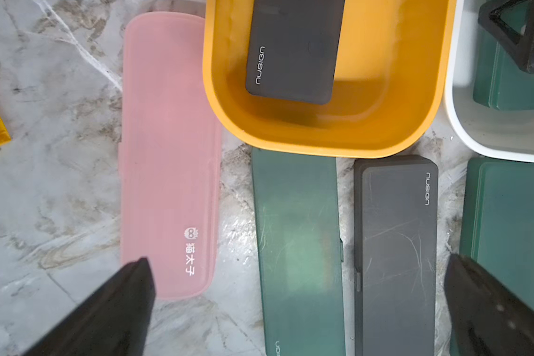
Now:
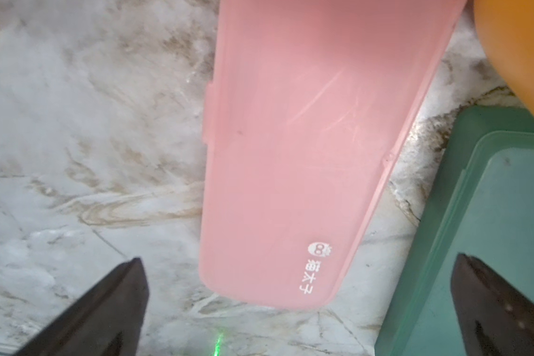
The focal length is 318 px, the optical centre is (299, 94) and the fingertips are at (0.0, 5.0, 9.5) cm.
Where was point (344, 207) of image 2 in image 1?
[200, 200]
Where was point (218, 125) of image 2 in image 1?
[126, 162]
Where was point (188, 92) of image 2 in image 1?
[112, 155]
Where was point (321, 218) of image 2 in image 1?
[188, 209]
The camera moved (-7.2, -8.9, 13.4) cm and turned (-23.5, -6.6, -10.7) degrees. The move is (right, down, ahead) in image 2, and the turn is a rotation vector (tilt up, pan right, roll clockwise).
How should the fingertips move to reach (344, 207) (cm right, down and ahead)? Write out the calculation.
In image 1: (200, 200)
Lens distortion: small
With the camera's turn undone = (200, 200) rotated by (23.5, 6.6, 10.7) degrees = (237, 50)
Disparity in y = 50 - 207 = -157 px
Pixels from centre = 50 - 94 = -44 px
Depth = (focal length · move down - pixels from centre · move ahead) / disparity = (318 · (-8.9) - (-44) · 13.4) / (-157) = (-2830.2 - (-589.6)) / (-157) = -2240.6 / (-157) = 14.3 cm
Right of the camera ≈ 2.0 cm
Down from the camera ≈ 4.8 cm
From the fingertips = (right, down, depth) - fingertips = (2.0, 4.8, 14.3) - (0.0, 5.0, 9.5) = (2.0, -0.2, 4.8) cm
Between the fingers? no
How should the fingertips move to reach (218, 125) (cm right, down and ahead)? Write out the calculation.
In image 1: (126, 162)
Lens distortion: small
With the camera's turn undone = (126, 162) rotated by (23.5, 6.6, 10.7) degrees = (172, 1)
Disparity in y = 1 - 125 = -124 px
Pixels from centre = 1 - 94 = -93 px
Depth = (focal length · move down - pixels from centre · move ahead) / disparity = (318 · (-8.9) - (-93) · 13.4) / (-124) = (-2830.2 - (-1246.2)) / (-124) = -1584 / (-124) = 12.8 cm
Right of the camera = (x - centre x) · depth / focal length = (218 - 299) · 12.8 / 318 = -3.3 cm
Down from the camera = (y - centre y) · depth / focal length = (125 - 94) · 12.8 / 318 = 1.2 cm
From the fingertips = (right, down, depth) - fingertips = (-3.3, 1.2, 12.8) - (0.0, 5.0, 9.5) = (-3.3, -3.8, 3.3) cm
Between the fingers? no
